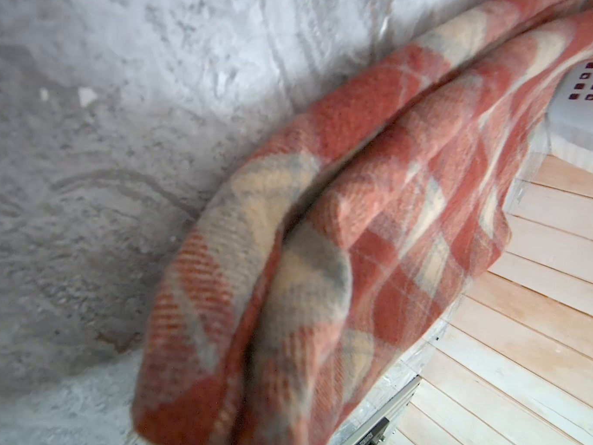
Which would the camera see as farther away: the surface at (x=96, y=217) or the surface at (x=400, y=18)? the surface at (x=400, y=18)
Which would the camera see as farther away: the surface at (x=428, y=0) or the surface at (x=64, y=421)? the surface at (x=428, y=0)
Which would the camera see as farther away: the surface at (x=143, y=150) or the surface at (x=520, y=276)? the surface at (x=520, y=276)
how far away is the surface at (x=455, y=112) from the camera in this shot approximately 129 mm
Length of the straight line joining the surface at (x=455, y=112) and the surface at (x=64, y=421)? approximately 172 mm
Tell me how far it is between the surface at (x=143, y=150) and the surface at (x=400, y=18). approximately 114 mm
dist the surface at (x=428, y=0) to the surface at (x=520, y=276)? approximately 697 mm
